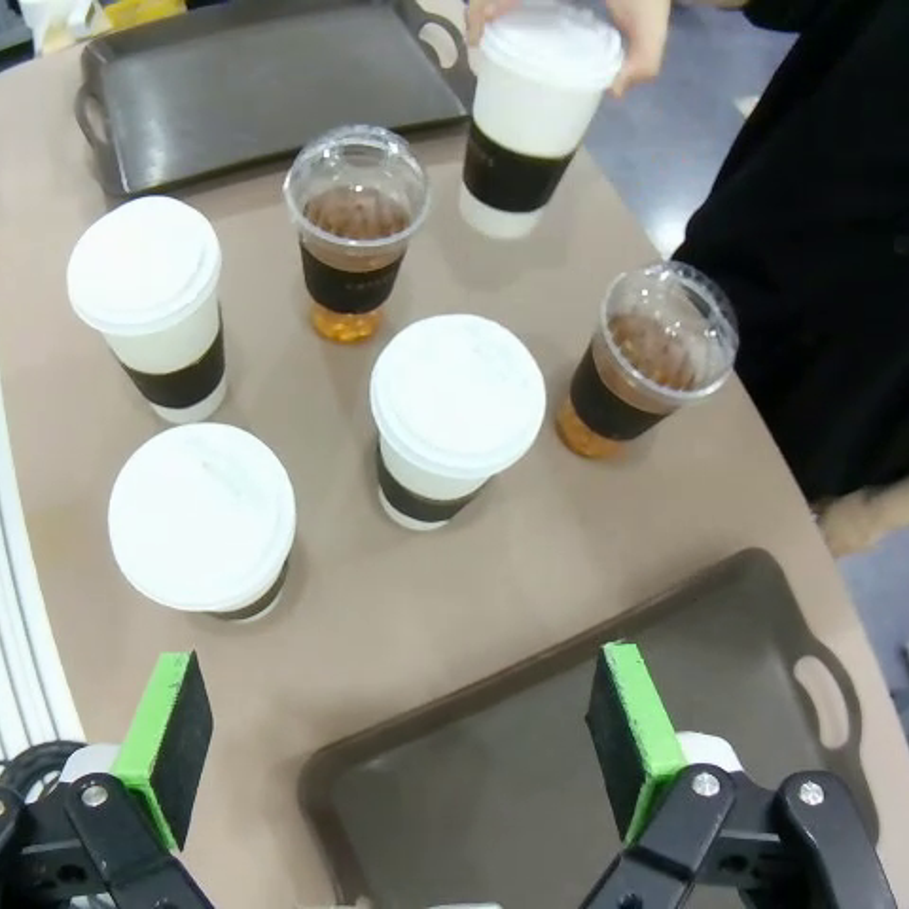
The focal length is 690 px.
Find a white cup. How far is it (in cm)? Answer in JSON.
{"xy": [457, 383], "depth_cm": 34.1}
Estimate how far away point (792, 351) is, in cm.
57.0
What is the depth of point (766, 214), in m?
0.544
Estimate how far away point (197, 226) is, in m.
0.360
